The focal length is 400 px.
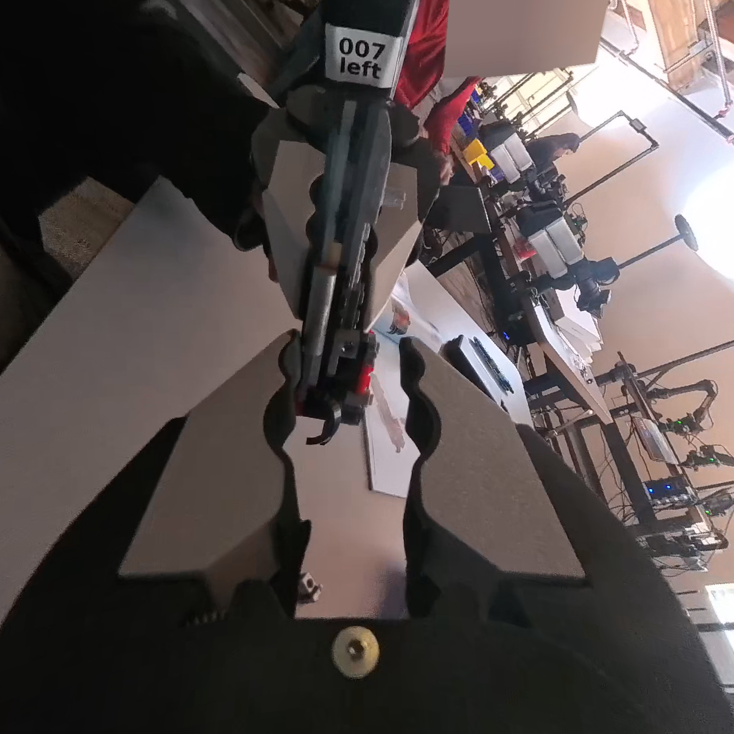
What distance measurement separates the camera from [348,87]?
234 millimetres

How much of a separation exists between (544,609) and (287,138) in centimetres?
21.7

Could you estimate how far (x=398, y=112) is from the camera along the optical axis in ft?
0.743

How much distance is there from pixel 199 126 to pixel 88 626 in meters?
0.315

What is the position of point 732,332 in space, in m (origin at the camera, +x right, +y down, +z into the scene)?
(3.187, -0.303, 3.610)

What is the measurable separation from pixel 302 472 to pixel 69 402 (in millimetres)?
156

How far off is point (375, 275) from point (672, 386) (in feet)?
14.680

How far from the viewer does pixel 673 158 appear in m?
4.827

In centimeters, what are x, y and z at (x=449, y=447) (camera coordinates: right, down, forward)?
(1.8, 1.8, 8.8)

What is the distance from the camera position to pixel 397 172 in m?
0.204

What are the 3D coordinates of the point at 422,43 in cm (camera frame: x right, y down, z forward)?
(14.4, -86.5, 109.7)

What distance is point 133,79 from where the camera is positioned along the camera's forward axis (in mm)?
277

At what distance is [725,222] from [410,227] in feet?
17.811

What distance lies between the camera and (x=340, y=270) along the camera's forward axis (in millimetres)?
143

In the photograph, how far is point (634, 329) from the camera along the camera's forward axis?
415.9 cm

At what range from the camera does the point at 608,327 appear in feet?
14.302

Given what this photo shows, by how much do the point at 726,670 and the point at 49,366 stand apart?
3927 mm

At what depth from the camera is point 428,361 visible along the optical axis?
0.387 feet
